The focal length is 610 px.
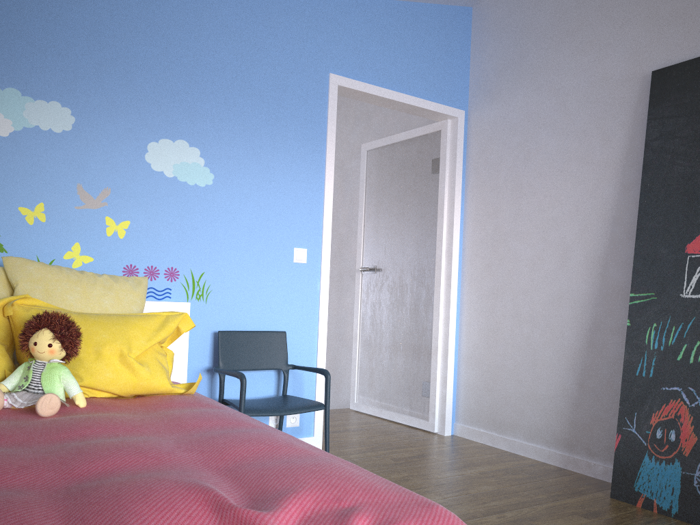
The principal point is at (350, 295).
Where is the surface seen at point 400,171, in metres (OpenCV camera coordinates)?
(0.36, -0.89, 4.36)

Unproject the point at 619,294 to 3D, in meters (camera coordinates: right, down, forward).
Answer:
(1.35, -0.01, 3.03)

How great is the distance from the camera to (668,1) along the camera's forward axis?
2879mm

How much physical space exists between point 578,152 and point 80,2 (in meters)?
2.56

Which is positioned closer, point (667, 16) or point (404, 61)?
point (667, 16)

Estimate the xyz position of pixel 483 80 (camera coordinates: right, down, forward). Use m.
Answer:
(0.86, -1.39, 3.89)

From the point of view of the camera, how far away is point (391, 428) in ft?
13.4

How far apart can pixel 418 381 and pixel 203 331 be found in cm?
167

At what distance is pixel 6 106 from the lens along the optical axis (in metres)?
2.57

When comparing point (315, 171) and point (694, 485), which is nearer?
point (694, 485)

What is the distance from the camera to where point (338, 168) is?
5355 millimetres

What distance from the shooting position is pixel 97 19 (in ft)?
9.03

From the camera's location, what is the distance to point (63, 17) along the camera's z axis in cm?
268

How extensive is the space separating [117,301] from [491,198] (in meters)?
2.34

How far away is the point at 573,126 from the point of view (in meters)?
3.30

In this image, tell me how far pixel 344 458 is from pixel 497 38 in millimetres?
2722

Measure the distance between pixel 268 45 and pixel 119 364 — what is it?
76.7 inches

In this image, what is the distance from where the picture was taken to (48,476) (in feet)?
4.17

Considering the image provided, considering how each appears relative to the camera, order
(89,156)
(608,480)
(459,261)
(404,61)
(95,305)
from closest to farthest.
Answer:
(95,305) < (89,156) < (608,480) < (404,61) < (459,261)

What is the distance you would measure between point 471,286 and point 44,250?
8.11ft

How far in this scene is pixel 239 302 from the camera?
3.15m

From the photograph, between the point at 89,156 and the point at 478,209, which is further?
the point at 478,209

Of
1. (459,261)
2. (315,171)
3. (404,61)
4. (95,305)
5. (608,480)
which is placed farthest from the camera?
(459,261)
